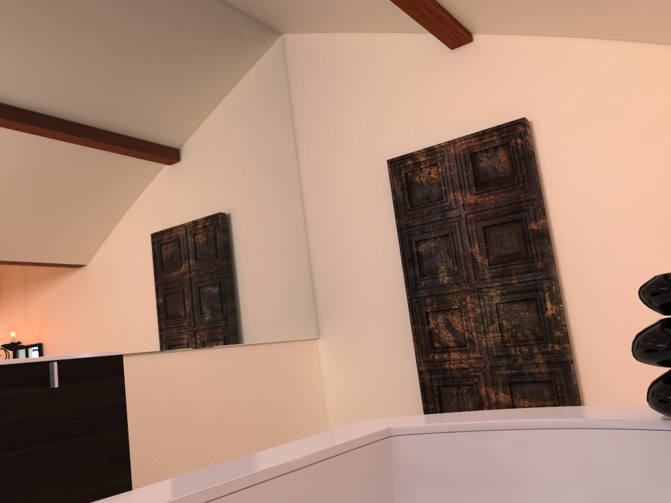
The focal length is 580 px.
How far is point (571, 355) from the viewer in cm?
219

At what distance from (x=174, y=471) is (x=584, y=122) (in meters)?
2.03

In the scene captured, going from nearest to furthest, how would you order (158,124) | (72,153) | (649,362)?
(649,362) → (72,153) → (158,124)

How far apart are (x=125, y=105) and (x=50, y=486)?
145 centimetres

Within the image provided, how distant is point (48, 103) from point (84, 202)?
14.0 inches

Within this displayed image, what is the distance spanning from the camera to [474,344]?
7.81ft

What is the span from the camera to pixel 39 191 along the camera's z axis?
1.89 m

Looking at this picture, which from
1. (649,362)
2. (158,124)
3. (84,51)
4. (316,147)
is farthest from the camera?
(316,147)

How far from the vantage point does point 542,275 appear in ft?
7.30

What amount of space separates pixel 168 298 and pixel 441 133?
1.38 metres

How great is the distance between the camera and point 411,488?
98cm

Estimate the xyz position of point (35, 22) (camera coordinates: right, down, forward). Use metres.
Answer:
(-1.05, -0.88, 2.02)

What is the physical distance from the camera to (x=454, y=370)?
2442 millimetres

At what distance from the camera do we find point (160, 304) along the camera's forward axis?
219 cm

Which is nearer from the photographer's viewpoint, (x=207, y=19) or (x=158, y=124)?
(x=158, y=124)

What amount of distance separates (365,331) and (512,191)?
94cm

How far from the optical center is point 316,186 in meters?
2.99

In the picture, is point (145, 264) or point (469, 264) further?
point (469, 264)

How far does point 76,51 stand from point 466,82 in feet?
5.18

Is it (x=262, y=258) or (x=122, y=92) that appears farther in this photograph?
(x=262, y=258)

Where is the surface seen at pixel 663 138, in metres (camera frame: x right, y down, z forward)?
(1.17, -0.49, 2.07)

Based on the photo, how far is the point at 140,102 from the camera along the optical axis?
7.58 ft

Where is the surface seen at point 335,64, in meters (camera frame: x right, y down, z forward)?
(0.00, -1.08, 2.98)
